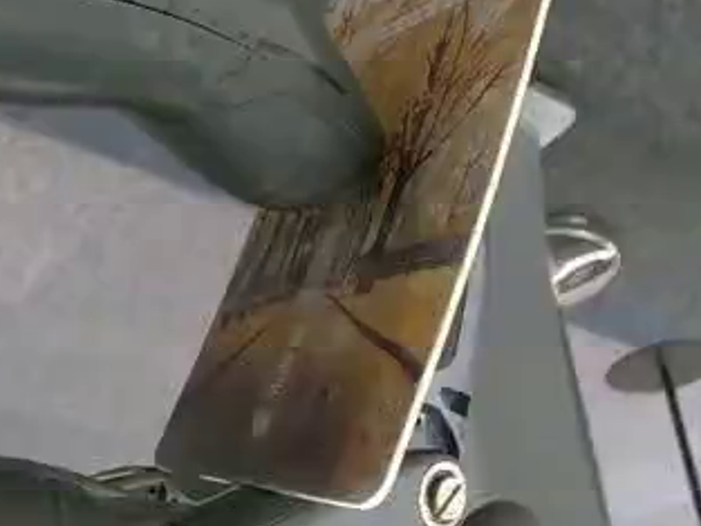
Quick one: depth of the point at x=496, y=406? Seen from the camera, the point at x=496, y=406 lies at a depth of 1.22 m.
Quick one: depth of the point at x=231, y=222? Seen from the camera, the point at x=231, y=222 lies at a depth of 1.74 m.
Quick one: depth of the point at x=101, y=372? Seen from the camera, the point at x=101, y=372 lies at a depth of 2.18 m.
Quick one: depth of the point at x=572, y=468? Seen from the camera, the point at x=572, y=468 lies at a depth of 1.26 m.
Quick one: depth of the point at x=77, y=238? Seen from the camera, the point at x=77, y=238 lies at a depth of 1.73 m.
Quick one: depth of the point at x=52, y=303? Seen from the camera, the point at x=52, y=303 lies at a depth of 1.91 m.
I'd like the distance from the camera to the point at x=184, y=303. The camera sees the point at x=184, y=303 at a depth of 1.96 m.
What is the true 3D distance from the point at x=101, y=372 to the point at x=52, y=303? The distance of the point at x=101, y=372 from the point at x=52, y=303 is about 0.32 m.
